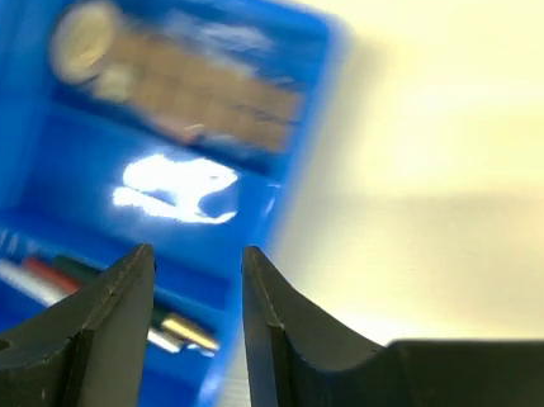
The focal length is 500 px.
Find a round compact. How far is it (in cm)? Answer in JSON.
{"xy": [86, 31], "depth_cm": 32.3}
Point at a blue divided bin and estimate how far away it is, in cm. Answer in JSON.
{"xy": [39, 157], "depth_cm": 36.7}
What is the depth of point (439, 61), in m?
0.325
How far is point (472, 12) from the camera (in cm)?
32.0
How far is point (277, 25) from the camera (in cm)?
26.9
